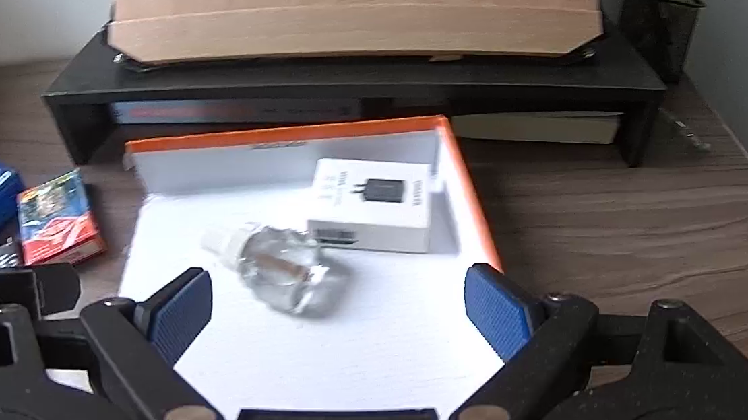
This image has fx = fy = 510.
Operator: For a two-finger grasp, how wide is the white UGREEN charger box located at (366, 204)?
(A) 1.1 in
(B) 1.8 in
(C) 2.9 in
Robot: C
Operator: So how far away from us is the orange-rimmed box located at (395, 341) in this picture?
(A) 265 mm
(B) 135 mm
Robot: A
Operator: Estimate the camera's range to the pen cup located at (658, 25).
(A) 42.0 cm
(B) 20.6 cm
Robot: A
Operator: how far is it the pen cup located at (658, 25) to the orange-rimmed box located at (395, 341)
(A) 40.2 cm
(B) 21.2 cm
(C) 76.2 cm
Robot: A
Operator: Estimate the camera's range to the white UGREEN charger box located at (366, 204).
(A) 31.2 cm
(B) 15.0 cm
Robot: A
